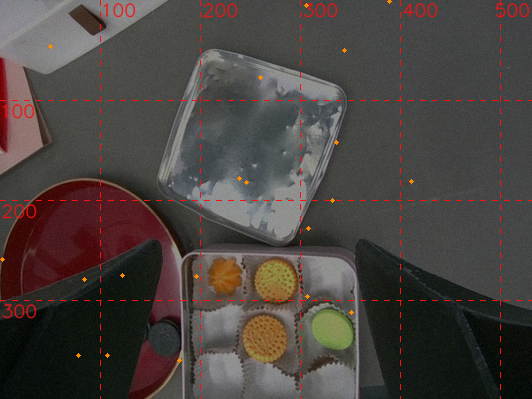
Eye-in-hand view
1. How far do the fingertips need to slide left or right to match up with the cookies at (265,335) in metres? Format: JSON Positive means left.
{"left_m": -0.003}
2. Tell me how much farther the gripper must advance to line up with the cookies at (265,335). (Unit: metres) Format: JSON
{"result_m": 0.033}
